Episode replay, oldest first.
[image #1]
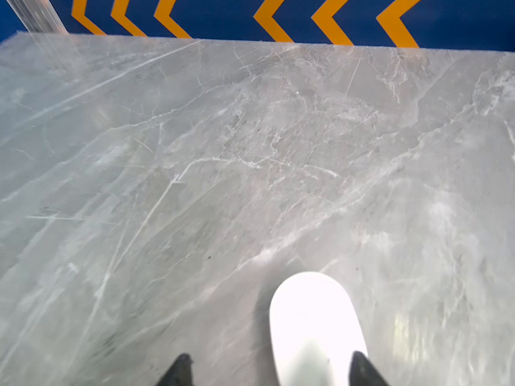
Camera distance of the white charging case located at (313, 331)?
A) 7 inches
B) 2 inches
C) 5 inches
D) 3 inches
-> C
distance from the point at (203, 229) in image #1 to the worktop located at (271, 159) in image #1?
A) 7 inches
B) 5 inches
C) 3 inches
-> C
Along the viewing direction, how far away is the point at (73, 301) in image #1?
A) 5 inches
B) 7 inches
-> B
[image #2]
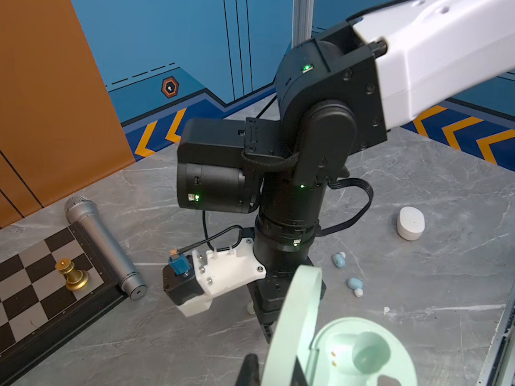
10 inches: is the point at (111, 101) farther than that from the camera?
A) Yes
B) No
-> A
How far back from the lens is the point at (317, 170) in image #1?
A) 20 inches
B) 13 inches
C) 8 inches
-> C
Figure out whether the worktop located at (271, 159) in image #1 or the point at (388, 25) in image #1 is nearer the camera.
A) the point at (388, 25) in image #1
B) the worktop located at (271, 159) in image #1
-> B
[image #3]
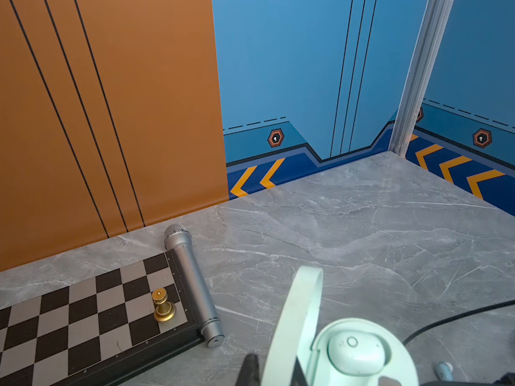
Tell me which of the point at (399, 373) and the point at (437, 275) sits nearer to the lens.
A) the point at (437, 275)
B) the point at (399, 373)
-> B
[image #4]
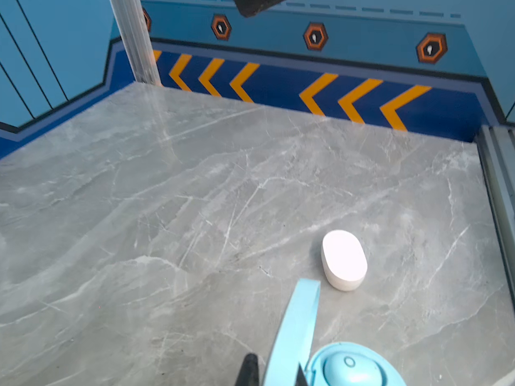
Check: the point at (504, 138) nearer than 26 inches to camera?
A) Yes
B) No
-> A
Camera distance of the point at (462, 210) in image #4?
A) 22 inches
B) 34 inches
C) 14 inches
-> C
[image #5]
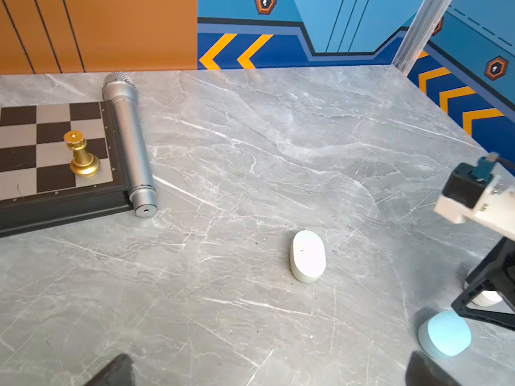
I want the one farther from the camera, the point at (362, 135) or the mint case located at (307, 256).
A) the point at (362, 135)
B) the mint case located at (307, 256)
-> A
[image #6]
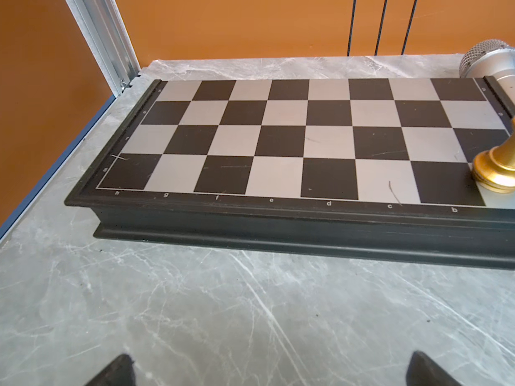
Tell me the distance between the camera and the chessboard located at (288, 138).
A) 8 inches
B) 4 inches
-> A
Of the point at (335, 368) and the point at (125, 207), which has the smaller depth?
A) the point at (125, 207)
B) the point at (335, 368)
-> B
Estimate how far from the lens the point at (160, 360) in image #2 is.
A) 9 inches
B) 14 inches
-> B
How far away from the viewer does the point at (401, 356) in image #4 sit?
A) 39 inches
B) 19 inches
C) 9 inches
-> C
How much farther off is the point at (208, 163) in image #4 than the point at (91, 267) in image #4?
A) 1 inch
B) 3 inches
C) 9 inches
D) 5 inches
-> D
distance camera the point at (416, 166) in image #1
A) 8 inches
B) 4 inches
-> A
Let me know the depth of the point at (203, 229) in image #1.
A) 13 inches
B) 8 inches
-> B
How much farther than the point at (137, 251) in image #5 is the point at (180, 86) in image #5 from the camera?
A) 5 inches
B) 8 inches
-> B
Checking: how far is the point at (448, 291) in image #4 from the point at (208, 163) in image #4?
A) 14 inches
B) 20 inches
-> A
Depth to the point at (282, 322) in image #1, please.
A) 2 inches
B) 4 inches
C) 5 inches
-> C
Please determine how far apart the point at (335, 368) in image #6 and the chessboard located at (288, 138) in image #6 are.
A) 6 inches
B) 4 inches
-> A
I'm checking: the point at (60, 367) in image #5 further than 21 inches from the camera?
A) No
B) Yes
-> A
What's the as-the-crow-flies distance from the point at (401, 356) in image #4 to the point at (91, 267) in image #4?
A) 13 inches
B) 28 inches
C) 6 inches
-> A
